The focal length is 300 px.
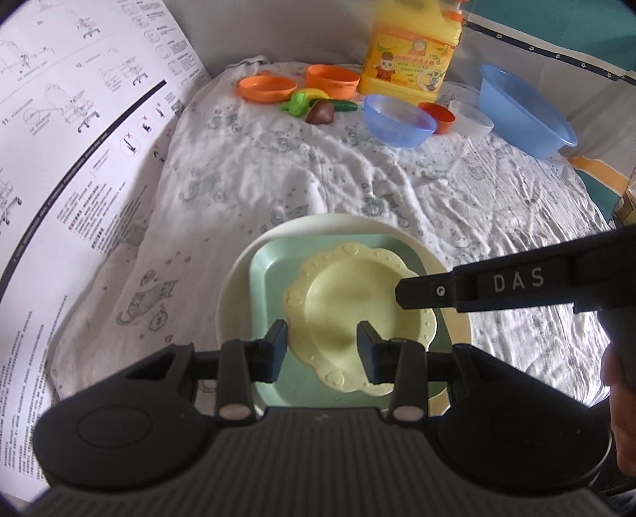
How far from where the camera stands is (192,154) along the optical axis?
31.4cm

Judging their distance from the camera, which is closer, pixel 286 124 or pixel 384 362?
pixel 384 362

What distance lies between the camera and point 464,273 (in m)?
0.105

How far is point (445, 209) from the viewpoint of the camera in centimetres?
31.5

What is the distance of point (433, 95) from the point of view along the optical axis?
0.463 meters

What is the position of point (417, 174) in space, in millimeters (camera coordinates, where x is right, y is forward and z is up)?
(121, 346, 101)

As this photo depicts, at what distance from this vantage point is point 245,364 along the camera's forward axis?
85 millimetres

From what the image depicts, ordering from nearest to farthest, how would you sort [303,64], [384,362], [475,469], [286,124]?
[475,469], [384,362], [286,124], [303,64]

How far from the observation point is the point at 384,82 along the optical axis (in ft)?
1.470

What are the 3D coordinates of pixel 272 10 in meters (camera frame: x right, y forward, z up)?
(-0.100, 0.454, 0.511)

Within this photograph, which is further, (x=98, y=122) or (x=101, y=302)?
(x=98, y=122)

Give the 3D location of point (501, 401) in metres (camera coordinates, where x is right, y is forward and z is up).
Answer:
(0.045, 0.056, -0.036)

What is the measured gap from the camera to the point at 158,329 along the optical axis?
19.6 cm

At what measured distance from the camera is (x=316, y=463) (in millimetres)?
46

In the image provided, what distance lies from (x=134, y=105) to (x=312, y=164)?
26.8 cm

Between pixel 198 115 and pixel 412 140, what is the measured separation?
0.993 ft

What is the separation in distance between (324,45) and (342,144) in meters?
0.345

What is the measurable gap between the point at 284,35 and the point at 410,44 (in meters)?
0.281

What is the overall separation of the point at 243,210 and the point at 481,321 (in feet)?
0.804

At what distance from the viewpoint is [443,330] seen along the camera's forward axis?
204 millimetres

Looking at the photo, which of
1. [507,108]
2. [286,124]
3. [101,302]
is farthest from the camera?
[507,108]

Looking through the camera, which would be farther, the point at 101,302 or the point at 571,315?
the point at 571,315

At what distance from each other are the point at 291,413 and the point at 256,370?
46mm
